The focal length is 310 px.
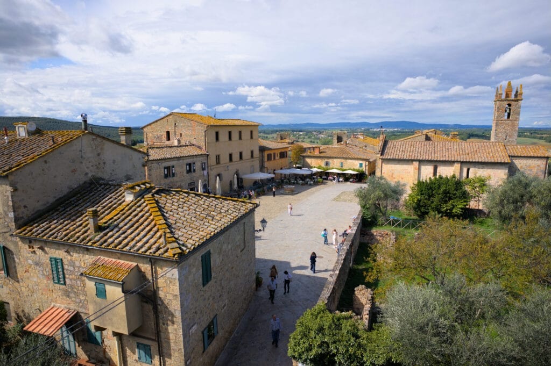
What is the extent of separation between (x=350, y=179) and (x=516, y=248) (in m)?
36.1

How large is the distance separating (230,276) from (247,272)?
194 centimetres

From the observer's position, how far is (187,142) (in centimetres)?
3475

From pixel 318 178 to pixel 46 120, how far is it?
5842 centimetres

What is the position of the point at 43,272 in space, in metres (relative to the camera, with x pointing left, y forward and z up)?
(7.39, 10.01, -2.86)

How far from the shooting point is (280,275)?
1675 centimetres

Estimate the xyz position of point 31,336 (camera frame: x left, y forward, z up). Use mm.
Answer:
(7340, 9453, -4629)

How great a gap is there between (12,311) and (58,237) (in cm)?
435

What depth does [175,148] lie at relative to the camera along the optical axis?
3172 cm

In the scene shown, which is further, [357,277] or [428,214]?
[428,214]

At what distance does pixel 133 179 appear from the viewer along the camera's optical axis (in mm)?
14125

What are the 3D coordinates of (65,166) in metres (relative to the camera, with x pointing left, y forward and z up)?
(7.41, 11.08, 0.59)

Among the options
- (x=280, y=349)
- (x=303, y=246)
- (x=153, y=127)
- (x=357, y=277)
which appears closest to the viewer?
(x=280, y=349)

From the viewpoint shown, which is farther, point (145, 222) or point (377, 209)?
point (377, 209)

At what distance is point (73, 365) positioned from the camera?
9852mm

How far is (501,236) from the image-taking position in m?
13.4

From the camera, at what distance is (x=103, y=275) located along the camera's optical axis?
8242 mm

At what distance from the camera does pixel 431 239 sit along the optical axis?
1244 centimetres

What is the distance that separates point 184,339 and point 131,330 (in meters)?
1.41

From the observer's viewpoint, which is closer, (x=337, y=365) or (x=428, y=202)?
(x=337, y=365)

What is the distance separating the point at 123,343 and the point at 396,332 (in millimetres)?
7882

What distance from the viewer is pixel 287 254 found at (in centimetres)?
1961

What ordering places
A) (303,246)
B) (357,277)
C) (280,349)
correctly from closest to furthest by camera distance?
(280,349)
(357,277)
(303,246)
